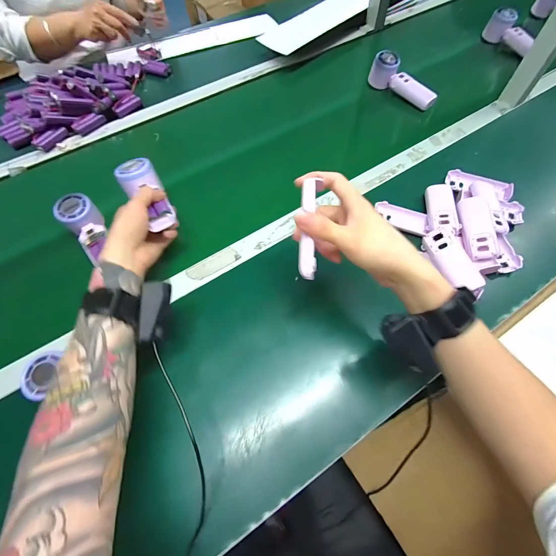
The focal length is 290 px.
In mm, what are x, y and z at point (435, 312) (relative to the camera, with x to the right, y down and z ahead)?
(156, 34, 291)

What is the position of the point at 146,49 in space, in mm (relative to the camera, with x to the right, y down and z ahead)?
(-337, -586, 752)

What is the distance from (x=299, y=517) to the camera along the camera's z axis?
0.454 meters

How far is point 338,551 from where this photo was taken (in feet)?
1.411

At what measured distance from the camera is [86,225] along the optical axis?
18.86 inches

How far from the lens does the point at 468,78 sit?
799 mm

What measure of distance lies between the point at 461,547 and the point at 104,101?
0.962 metres

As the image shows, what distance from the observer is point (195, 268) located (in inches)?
18.95

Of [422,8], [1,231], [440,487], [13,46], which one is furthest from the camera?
[422,8]

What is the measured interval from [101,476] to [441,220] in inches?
21.05

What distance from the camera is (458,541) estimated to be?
0.366m

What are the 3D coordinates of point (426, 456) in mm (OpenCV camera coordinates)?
(205, 247, 407)

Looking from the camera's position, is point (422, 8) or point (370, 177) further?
point (422, 8)

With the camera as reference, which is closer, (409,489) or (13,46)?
(409,489)

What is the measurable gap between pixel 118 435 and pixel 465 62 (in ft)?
3.612

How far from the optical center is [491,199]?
19.27 inches

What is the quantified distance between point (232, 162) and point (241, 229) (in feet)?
0.490

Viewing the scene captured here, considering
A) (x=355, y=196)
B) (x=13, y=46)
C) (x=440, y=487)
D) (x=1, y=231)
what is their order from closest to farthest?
(x=355, y=196) → (x=440, y=487) → (x=1, y=231) → (x=13, y=46)

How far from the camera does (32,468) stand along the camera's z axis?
23.0 cm

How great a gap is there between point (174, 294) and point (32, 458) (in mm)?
248

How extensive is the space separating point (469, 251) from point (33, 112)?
34.28 inches

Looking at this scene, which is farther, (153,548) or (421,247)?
(421,247)

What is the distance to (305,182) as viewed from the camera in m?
0.315
